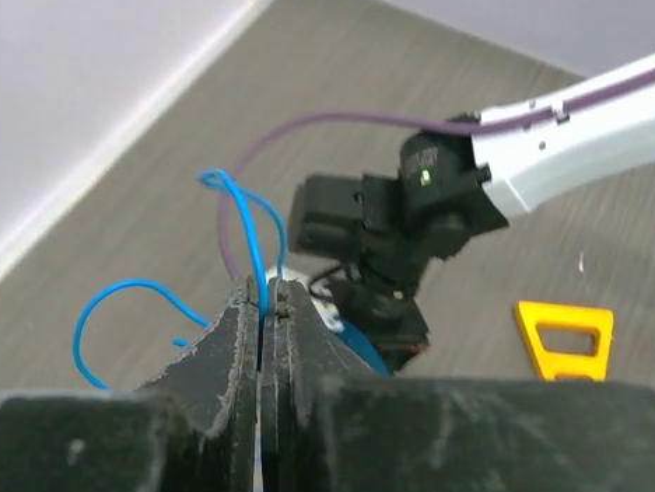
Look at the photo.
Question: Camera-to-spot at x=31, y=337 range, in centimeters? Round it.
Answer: ~64 cm

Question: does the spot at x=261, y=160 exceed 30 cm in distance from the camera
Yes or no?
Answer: Yes

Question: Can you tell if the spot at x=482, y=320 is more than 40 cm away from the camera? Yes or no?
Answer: Yes

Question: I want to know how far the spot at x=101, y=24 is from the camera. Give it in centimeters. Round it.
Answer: ~67 cm

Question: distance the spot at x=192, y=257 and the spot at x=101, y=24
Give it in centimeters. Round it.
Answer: ~29 cm

